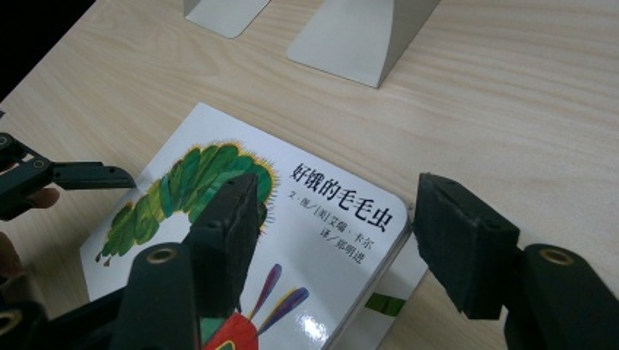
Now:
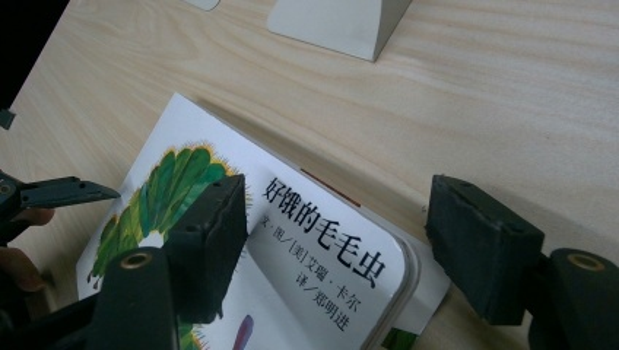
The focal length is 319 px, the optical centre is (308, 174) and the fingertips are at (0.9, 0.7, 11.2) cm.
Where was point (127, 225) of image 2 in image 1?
[146, 209]
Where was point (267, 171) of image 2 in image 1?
[294, 159]
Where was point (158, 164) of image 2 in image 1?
[181, 158]
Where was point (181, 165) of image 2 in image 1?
[207, 158]
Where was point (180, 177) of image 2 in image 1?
[206, 167]
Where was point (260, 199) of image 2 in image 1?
[288, 179]
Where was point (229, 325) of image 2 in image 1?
[259, 274]
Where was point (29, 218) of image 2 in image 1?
[36, 199]
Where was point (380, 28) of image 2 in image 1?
[384, 65]
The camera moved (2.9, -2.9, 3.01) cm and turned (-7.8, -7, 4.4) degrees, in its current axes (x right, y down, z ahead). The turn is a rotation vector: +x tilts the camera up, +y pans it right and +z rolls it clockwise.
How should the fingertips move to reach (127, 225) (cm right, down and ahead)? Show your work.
Match in image 1: (146, 209)
Lens distortion: small
With the camera's turn undone = (146, 209) rotated by (7.8, 7, -4.4) degrees = (195, 175)
Parallax in x = 195 − 127 = 68 px
Pixels from centre = 195 − 308 = -113 px
Depth = (focal length × move right − pixels from centre × move ahead) / parallax = (319 × 2.9 − (-113) × 3.01) / 68 = (925.1 − (-340.13)) / 68 = 1265.23 / 68 = 18.6 cm
Right of the camera = (x − centre x) × depth / focal length = (127 − 308) × 18.6 / 319 = -10.6 cm
Down from the camera = (y − centre y) × depth / focal length = (225 − 174) × 18.6 / 319 = 3.0 cm
From the fingertips = (right, down, depth) − fingertips = (-10.6, 3.0, 18.6) − (0.9, 0.7, 11.2) = (-11.5, 2.3, 7.4) cm
Would closing now pinch that exact spot? no
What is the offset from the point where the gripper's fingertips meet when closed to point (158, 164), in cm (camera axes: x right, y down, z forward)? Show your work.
Match in image 1: (181, 158)
Lens distortion: small
With the camera's turn undone = (181, 158) rotated by (7.8, 7, -4.4) degrees = (220, 124)
Parallax in x = 220 − 158 = 62 px
Pixels from centre = 220 − 308 = -88 px
Depth = (focal length × move right − pixels from centre × move ahead) / parallax = (319 × 2.9 − (-88) × 3.01) / 62 = (925.1 − (-264.88)) / 62 = 1189.98 / 62 = 19.2 cm
Right of the camera = (x − centre x) × depth / focal length = (158 − 308) × 19.2 / 319 = -9.0 cm
Down from the camera = (y − centre y) × depth / focal length = (164 − 174) × 19.2 / 319 = -0.6 cm
From the fingertips = (right, down, depth) − fingertips = (-9.0, -0.6, 19.2) − (0.9, 0.7, 11.2) = (-9.9, -1.3, 8.0) cm
Would closing now pinch that exact spot? no
